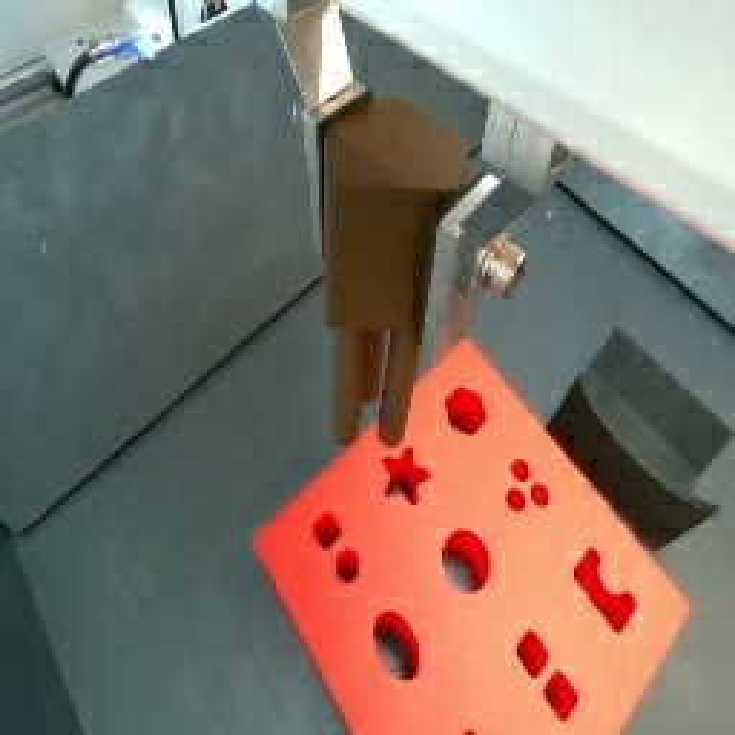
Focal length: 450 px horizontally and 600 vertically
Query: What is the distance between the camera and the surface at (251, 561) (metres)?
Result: The surface at (251, 561) sits about 0.372 m away.
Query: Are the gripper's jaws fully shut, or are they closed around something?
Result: Closed around a brown object
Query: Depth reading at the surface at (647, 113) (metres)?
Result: About 0.062 m.
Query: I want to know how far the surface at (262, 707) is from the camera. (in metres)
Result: 0.330 m from the camera.
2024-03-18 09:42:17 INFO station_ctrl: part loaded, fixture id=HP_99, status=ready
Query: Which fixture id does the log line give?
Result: HP_99
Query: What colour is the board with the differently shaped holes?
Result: The board is orange-red.
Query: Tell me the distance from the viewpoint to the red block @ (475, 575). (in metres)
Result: I'd estimate 0.353 m.
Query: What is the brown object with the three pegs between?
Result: The two metal gripper jaws
